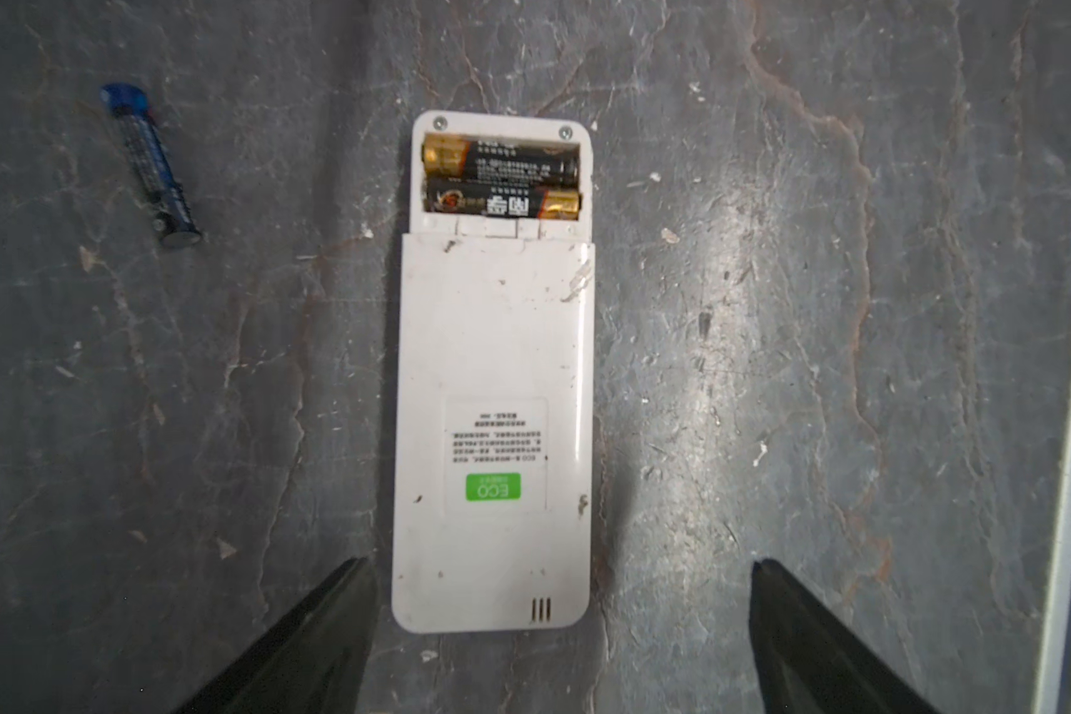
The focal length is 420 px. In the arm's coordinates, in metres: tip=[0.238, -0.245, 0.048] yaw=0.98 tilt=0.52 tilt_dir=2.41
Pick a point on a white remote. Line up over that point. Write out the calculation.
White remote: pixel (491, 386)
Where the gripper would land: (549, 545)
Offset right in the picture ≈ -0.016 m
Offset up in the picture ≈ 0.041 m
Picture right, in the arm's axes = (cos(yaw), sin(yaw)) = (cos(0.98), sin(0.98)) = (0.557, 0.830)
Picture up, in the arm's axes = (-sin(yaw), cos(yaw)) = (-0.830, 0.557)
Move = offset right × picture right + offset up × picture up = -0.016 × (0.557, 0.830) + 0.041 × (-0.830, 0.557) = (-0.043, 0.010) m
New position = tip + move = (0.238, -0.245) + (-0.043, 0.010) = (0.195, -0.235) m
Length of the move = √((-0.043)² + 0.010²) = 0.044 m
Lined up already (within 0.02 m)? 0.044 ≥ 0.02, so no
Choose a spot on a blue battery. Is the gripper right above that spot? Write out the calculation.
Blue battery: pixel (149, 163)
Where the gripper would land: (549, 545)
Offset right in the picture ≈ -0.111 m
Offset up in the picture ≈ 0.099 m
Picture right, in the arm's axes = (cos(yaw), sin(yaw)) = (cos(0.98), sin(0.98)) = (0.557, 0.830)
Picture up, in the arm's axes = (-sin(yaw), cos(yaw)) = (-0.830, 0.557)
Move = offset right × picture right + offset up × picture up = -0.111 × (0.557, 0.830) + 0.099 × (-0.830, 0.557) = (-0.144, -0.037) m
New position = tip + move = (0.238, -0.245) + (-0.144, -0.037) = (0.094, -0.282) m
Length of the move = √((-0.144)² + (-0.037)²) = 0.149 m
Lined up (within 0.02 m)? 0.149 ≥ 0.02, so no
